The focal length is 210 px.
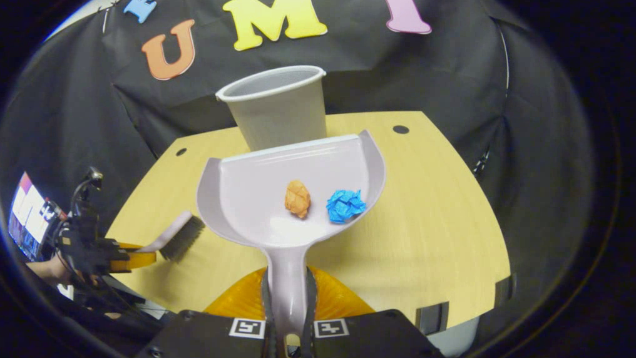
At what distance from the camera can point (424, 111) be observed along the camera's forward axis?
68.6cm

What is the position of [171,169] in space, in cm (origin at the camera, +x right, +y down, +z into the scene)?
(-52.8, -3.7, 58.0)

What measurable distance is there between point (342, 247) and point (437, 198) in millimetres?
244

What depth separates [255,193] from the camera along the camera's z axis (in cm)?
20.9

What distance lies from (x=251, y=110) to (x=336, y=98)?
48.6 cm

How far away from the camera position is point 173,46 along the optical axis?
0.489m

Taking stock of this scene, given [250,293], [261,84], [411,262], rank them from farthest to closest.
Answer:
[261,84], [411,262], [250,293]

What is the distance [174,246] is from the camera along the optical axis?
1.134 feet

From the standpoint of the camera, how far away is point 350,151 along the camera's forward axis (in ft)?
0.741

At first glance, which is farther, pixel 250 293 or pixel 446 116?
pixel 446 116

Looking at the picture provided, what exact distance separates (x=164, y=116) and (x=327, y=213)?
1.039 meters

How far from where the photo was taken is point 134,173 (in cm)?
80.8

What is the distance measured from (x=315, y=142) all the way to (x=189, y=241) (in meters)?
0.375

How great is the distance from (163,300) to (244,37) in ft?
3.096

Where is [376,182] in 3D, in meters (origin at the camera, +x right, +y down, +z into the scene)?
(0.056, 0.004, 0.185)

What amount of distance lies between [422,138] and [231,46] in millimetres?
772

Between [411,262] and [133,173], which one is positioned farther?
[133,173]

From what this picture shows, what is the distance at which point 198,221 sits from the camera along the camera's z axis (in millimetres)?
402

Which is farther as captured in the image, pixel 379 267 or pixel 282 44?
pixel 282 44

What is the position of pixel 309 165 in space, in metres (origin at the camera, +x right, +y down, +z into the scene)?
(-0.009, -0.017, 0.224)

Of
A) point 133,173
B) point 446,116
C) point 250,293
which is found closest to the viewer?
point 250,293

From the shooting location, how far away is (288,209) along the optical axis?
0.641 ft

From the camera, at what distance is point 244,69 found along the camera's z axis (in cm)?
62.1
